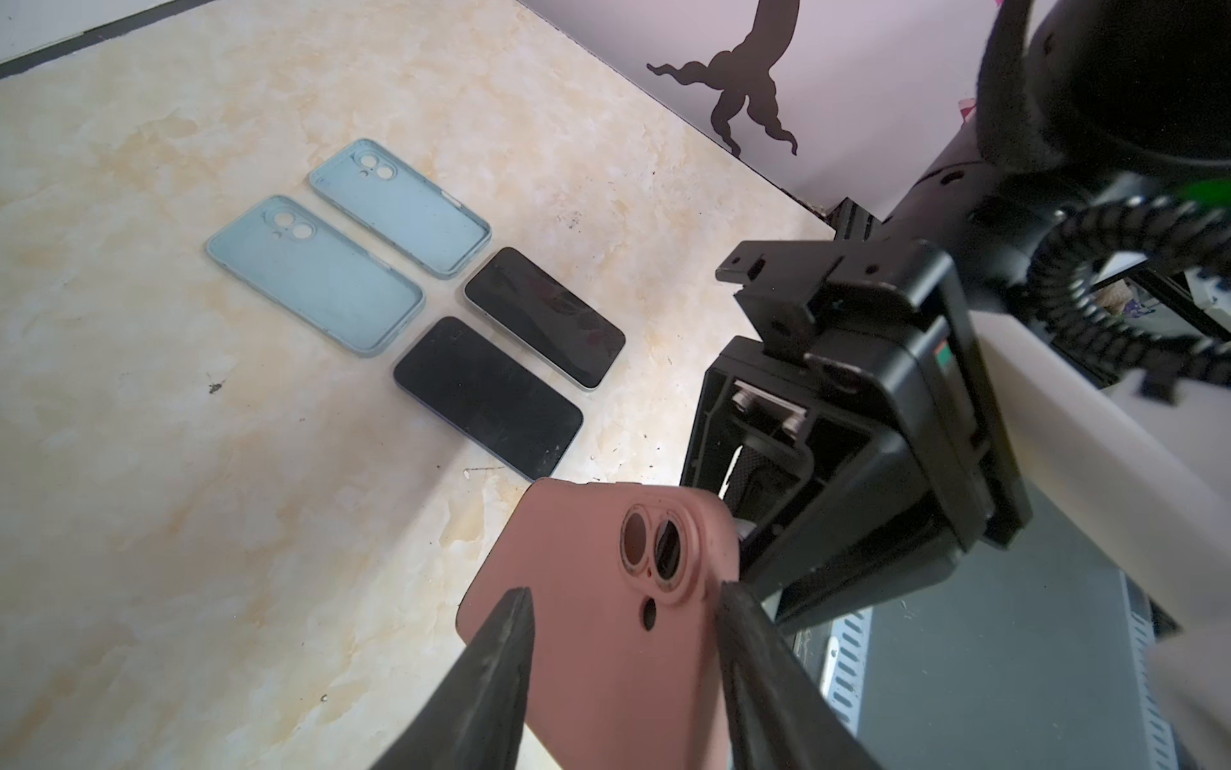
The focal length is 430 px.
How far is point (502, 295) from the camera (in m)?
0.397
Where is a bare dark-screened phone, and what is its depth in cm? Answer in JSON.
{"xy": [463, 378], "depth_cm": 35.6}
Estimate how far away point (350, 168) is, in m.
0.404
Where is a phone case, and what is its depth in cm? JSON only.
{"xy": [386, 196], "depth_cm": 40.4}
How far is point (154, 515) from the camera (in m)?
0.266
